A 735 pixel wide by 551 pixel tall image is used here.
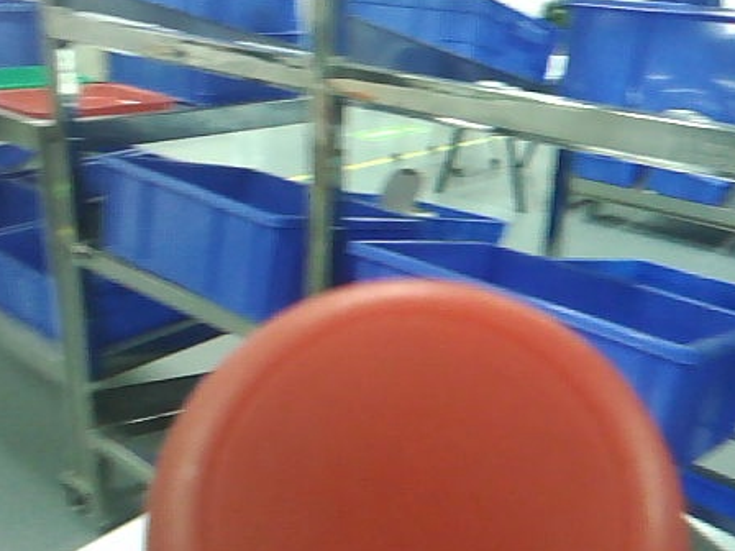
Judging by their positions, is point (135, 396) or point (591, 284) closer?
point (591, 284)

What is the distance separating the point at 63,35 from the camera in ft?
4.701

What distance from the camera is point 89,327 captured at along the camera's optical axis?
1.650 m

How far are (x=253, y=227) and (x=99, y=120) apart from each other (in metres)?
0.544

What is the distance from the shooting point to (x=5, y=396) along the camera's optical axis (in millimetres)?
2363

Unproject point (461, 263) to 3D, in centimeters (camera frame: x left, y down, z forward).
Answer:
(-14.9, -1.9, 128.1)

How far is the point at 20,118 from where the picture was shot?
1577mm

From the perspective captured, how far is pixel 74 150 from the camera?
1527 mm

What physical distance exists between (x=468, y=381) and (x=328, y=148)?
40.02 inches

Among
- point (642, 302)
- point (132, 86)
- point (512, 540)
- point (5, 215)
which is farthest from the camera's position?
point (5, 215)

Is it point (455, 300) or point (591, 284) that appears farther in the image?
point (591, 284)

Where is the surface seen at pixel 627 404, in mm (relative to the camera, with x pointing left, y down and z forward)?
(-24, 12, 75)

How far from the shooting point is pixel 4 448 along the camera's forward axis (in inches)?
83.30

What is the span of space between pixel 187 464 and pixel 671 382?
0.826m

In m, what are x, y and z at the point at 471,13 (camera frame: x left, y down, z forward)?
(-0.178, -0.446, 1.390)

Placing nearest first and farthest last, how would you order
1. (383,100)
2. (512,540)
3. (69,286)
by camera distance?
(512,540)
(383,100)
(69,286)

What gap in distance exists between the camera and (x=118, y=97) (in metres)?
1.763

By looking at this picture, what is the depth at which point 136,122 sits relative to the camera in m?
1.649

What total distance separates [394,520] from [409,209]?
1.753 meters

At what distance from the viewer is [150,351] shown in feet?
6.043

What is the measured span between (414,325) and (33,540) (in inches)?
76.65

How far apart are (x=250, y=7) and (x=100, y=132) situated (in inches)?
21.26
